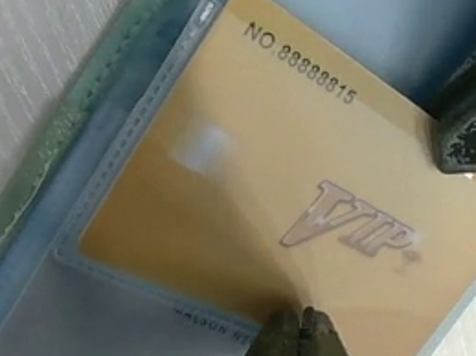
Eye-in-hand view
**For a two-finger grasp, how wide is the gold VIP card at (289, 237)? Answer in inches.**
2.1 inches

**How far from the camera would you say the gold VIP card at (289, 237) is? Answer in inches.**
5.5 inches

